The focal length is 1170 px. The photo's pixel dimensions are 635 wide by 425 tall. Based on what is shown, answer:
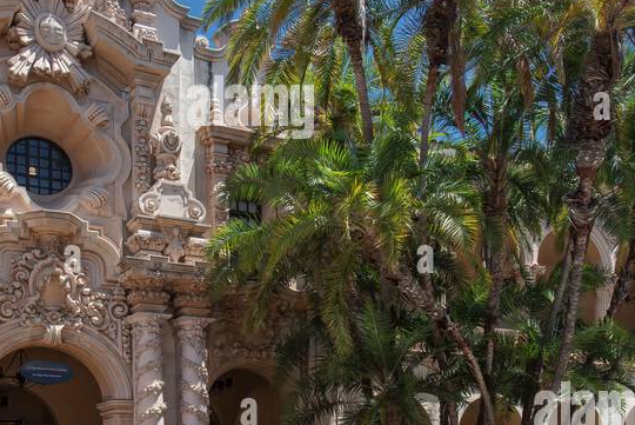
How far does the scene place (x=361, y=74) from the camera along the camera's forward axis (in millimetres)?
23289

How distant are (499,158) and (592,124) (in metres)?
1.86

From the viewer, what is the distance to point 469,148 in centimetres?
2368

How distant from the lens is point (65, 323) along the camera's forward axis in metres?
25.1

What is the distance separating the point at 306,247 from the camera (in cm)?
2228

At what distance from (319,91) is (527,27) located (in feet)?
18.5

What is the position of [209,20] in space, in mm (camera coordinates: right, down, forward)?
(-2222, -3956, 23951)

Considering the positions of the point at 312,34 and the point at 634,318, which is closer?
the point at 312,34

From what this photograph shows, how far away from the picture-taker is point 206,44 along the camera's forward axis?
95.1 feet

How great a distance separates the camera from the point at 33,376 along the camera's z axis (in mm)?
25147

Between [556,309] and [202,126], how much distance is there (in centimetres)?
958

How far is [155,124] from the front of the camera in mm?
27247

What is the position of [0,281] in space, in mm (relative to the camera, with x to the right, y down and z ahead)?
(-6668, 1460, 24400)

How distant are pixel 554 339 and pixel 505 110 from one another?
465 centimetres

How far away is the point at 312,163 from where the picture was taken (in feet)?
70.9

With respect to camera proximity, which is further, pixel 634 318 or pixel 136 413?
pixel 634 318

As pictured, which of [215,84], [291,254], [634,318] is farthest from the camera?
[634,318]

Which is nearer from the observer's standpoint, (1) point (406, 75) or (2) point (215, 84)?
(1) point (406, 75)

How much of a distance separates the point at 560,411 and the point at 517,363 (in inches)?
115

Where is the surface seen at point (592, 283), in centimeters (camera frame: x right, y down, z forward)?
(591, 151, 2578)

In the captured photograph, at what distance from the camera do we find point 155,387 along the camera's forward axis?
25685mm

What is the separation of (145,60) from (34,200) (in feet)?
13.5

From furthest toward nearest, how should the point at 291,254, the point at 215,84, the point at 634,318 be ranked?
the point at 634,318 → the point at 215,84 → the point at 291,254
